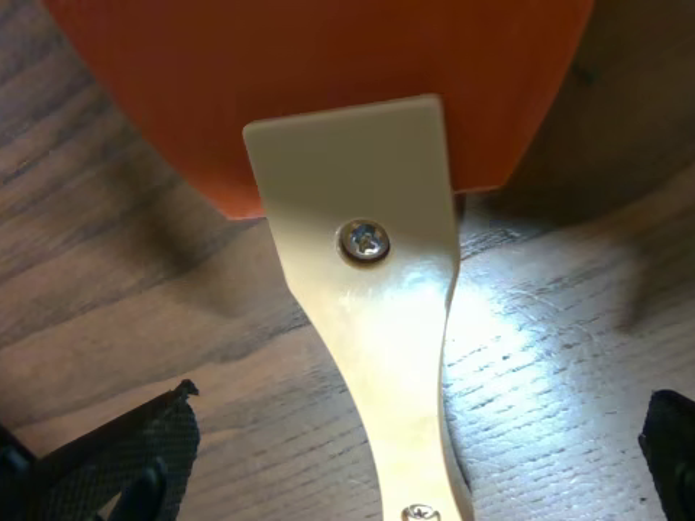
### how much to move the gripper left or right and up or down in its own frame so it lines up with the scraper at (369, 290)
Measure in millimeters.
8 millimeters left and 29 millimeters up.

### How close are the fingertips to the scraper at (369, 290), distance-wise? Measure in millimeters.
About 31 millimeters.

